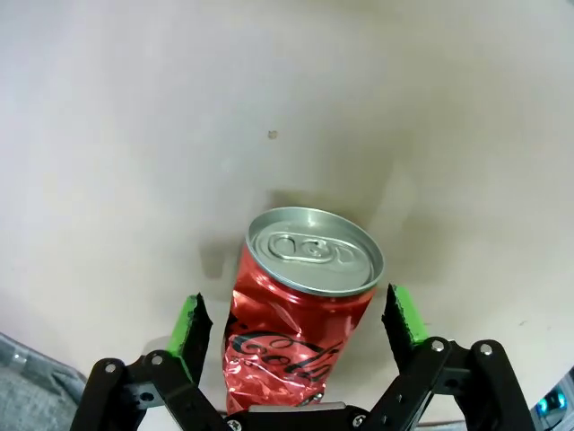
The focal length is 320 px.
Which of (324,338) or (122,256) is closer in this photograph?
(324,338)

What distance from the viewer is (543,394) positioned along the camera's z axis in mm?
213

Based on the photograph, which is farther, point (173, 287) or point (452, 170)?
point (173, 287)

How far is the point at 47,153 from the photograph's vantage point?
128 mm

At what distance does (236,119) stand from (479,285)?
14.2 cm

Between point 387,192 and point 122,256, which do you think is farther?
point 122,256

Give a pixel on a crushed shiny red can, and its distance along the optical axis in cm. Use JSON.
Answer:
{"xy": [301, 314], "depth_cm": 10.8}

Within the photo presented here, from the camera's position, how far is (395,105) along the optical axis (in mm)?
110

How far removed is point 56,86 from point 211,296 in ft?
0.418

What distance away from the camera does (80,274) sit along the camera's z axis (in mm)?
165

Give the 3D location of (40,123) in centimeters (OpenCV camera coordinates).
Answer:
(-11.7, -4.7, 12.0)

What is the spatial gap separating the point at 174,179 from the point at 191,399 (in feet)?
0.287

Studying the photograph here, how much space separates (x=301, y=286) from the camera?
0.104m

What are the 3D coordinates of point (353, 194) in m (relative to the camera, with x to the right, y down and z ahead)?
(0.027, -0.011, 0.130)

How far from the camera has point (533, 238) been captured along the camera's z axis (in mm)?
133

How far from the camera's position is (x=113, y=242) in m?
0.150

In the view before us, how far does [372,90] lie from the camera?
0.109 m

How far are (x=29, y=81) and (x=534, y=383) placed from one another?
0.405 m
